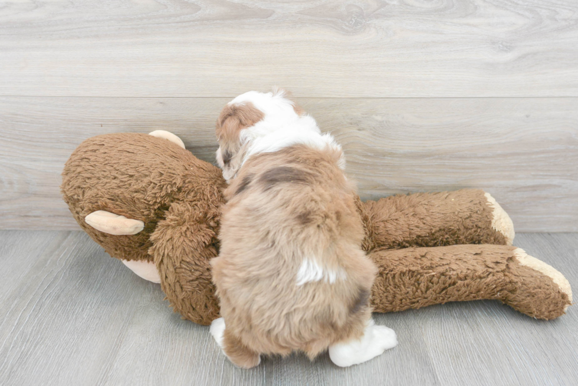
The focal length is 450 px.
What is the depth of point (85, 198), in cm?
52.6
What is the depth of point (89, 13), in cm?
56.8
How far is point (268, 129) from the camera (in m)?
0.513
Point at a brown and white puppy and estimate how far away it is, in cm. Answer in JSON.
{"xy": [288, 240], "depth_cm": 42.8}
